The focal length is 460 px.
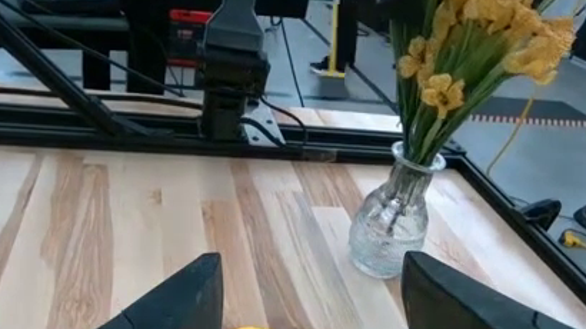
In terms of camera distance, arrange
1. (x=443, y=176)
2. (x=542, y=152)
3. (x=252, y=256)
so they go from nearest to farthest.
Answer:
(x=252, y=256) → (x=443, y=176) → (x=542, y=152)

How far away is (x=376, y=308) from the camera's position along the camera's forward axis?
1.445 ft

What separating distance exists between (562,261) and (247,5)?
1.578ft

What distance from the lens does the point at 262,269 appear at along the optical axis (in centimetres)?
45.6

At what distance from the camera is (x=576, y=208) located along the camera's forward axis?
8.381 feet

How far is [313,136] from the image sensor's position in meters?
0.71

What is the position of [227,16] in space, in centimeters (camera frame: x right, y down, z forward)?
(-7.7, -17.4, 55.5)

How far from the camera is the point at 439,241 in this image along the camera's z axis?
22.11 inches

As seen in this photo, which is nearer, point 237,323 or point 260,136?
point 237,323

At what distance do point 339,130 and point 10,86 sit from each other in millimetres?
500

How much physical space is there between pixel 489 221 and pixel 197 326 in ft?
2.02

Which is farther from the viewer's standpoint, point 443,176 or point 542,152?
point 542,152

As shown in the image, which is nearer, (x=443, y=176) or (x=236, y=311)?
(x=236, y=311)

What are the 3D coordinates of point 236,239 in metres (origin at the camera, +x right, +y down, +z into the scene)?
(-0.060, 0.080, 0.488)

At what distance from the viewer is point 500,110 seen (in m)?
3.74

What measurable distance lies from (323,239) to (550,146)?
3.26 metres

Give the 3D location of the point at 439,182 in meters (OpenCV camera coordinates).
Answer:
(0.216, 0.027, 0.692)

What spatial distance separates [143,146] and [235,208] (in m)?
0.16

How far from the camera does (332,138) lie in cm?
71.8

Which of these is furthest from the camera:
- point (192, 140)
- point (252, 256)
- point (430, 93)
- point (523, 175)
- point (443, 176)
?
point (523, 175)

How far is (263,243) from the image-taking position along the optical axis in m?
0.49

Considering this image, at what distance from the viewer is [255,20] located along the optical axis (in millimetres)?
559

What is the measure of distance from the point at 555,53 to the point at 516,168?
2.82 metres
